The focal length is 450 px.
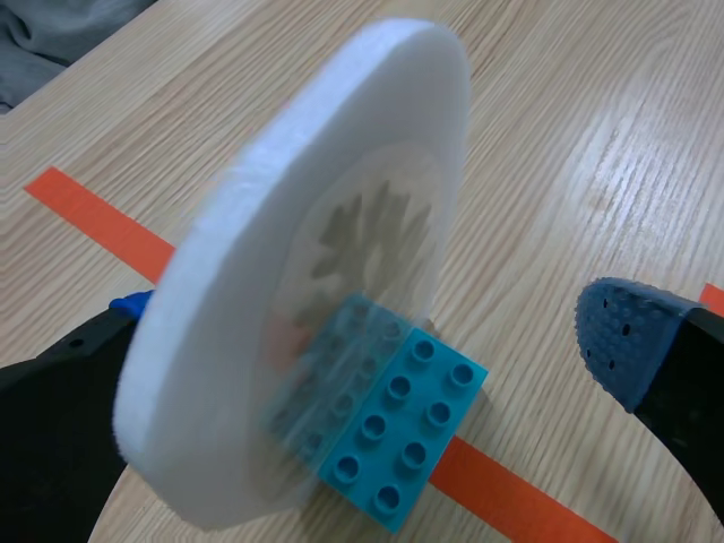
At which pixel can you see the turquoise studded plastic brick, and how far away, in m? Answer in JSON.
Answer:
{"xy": [397, 436], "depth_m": 0.151}

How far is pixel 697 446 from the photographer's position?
75 mm

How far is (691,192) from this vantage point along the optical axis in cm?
21.3

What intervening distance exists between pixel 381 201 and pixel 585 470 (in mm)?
143

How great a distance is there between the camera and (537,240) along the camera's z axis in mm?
208

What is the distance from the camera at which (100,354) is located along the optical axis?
74 mm

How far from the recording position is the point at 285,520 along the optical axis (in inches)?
6.37

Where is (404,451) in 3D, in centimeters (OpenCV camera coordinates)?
(1.3, 5.7, 14.7)

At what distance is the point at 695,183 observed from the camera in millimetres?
216

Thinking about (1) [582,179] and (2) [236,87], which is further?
(2) [236,87]

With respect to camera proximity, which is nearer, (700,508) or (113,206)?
(700,508)

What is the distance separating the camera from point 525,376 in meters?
0.179

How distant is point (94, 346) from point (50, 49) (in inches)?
15.64

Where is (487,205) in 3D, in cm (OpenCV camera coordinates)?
(6.0, -3.8, 21.9)

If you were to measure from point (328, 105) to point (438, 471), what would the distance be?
0.150 meters

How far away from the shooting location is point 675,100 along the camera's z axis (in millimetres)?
242

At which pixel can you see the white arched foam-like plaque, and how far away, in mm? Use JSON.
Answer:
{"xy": [339, 194], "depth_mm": 62}

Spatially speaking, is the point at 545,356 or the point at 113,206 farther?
the point at 113,206

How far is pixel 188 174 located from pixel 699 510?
271mm
